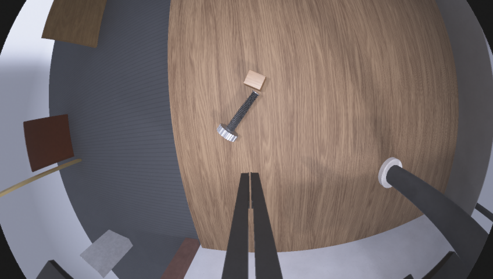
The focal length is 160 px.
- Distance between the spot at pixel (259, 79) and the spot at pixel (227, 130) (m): 0.123
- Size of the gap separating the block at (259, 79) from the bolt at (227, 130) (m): 0.005
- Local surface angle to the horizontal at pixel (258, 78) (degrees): 0
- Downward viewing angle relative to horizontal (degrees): 77
